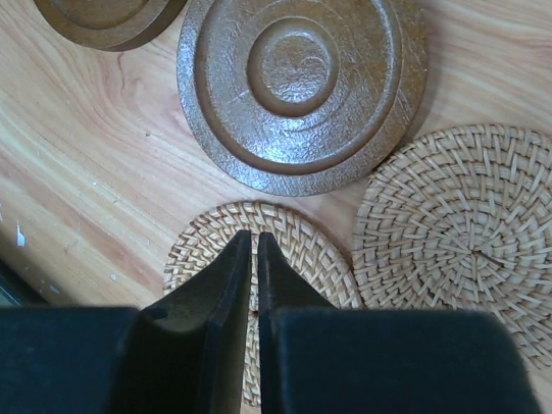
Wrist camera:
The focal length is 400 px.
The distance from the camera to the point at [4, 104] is 24.5 cm.
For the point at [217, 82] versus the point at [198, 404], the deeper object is the point at [217, 82].
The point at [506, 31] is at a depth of 14.1 cm.
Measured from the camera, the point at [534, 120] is 14.3 cm away.
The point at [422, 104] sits 15.7 cm from the camera.
